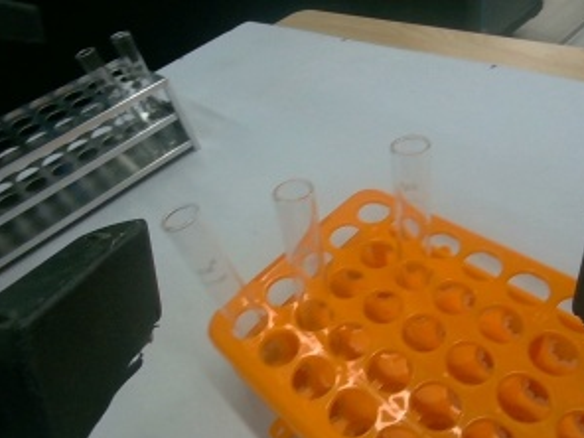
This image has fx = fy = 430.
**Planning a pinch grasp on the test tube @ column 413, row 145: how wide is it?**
About 0.5 in

